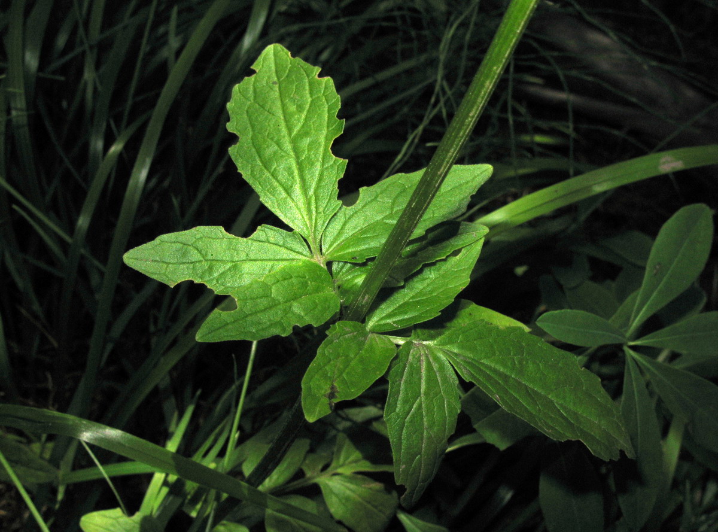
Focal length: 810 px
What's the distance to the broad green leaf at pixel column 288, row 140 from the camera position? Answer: 250 mm
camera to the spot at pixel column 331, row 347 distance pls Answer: 225 mm
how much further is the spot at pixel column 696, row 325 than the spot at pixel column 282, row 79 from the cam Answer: 78 mm
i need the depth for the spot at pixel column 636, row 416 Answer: 324 mm
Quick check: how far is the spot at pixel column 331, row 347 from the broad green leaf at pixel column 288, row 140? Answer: 68 mm
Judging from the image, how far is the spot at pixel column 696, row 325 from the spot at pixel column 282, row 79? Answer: 196 mm
